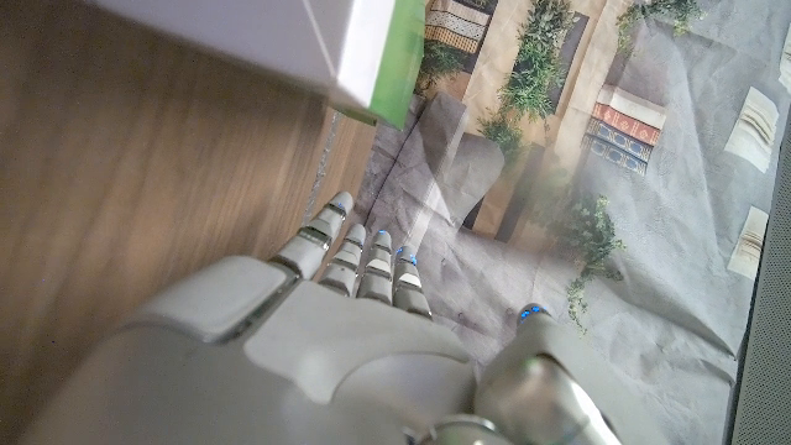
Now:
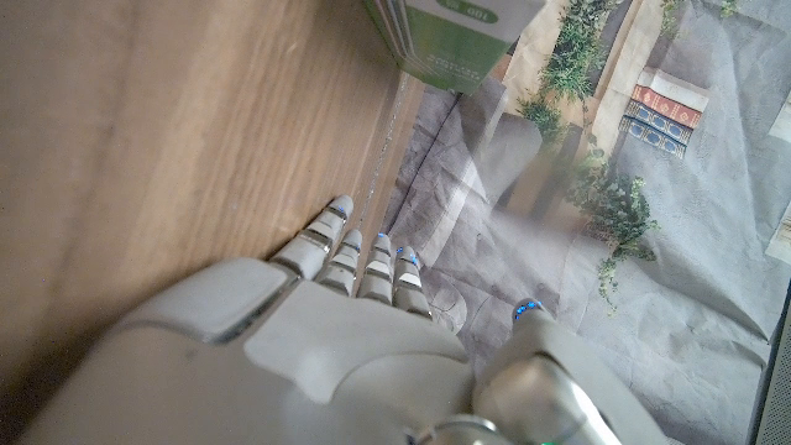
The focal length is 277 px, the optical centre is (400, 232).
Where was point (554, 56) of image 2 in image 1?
[514, 74]
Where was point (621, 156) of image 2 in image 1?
[584, 175]
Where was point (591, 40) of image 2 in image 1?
[550, 57]
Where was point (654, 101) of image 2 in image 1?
[614, 119]
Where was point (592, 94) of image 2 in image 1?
[553, 112]
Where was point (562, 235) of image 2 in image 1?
[530, 257]
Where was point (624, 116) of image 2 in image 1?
[586, 134]
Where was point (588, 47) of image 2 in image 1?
[548, 65]
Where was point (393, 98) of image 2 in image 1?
[317, 134]
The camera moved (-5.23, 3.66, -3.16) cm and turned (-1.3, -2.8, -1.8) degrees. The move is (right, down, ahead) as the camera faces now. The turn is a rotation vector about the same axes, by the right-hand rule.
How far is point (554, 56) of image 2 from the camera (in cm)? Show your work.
In image 1: (514, 74)
Lens distortion: small, but non-square pixels can throw off triangulation
Depth by eye ≈ 56.6 cm
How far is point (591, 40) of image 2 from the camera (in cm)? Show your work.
In image 1: (550, 57)
Lens distortion: small, but non-square pixels can throw off triangulation
Depth by eye ≈ 57.4 cm
